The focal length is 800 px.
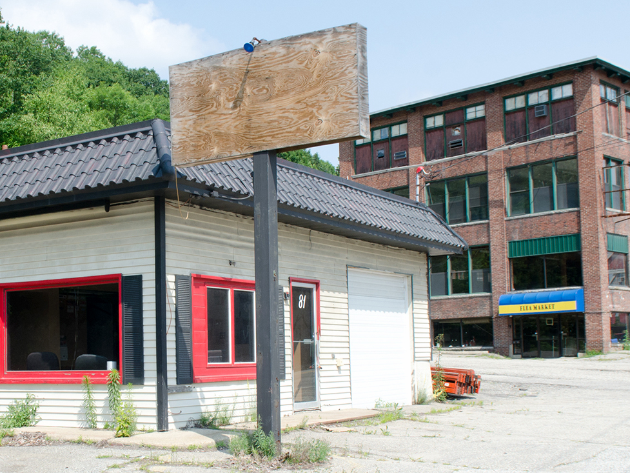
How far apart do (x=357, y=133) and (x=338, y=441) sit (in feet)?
13.1

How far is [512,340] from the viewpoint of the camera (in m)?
37.2

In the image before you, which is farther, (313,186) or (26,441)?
(313,186)

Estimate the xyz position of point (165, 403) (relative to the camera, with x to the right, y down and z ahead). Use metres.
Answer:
(-1.87, 2.09, 9.86)

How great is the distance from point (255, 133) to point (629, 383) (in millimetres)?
17641

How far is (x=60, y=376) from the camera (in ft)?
34.4

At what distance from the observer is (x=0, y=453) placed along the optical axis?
329 inches

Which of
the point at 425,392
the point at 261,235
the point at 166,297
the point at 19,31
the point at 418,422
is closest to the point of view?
the point at 261,235

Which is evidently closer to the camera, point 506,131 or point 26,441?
point 26,441

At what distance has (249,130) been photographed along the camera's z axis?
8400 millimetres

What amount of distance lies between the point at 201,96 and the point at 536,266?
30.4 meters

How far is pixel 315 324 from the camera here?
13.2 m

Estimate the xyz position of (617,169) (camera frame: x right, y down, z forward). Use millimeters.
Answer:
(12869, -2876, 36216)

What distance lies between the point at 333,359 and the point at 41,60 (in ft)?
147

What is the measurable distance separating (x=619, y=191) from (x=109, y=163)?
29987 mm

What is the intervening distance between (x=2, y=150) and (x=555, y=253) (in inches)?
1155

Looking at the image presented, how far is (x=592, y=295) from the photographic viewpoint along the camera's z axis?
34.8 m

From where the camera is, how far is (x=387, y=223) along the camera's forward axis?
14081mm

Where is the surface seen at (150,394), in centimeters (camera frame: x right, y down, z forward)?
(-208, 200, 995)

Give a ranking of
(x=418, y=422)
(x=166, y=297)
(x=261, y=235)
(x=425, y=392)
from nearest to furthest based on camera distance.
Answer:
(x=261, y=235) < (x=166, y=297) < (x=418, y=422) < (x=425, y=392)

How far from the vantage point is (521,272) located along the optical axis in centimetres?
3741

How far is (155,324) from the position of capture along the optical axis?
10001mm

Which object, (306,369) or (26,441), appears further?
(306,369)
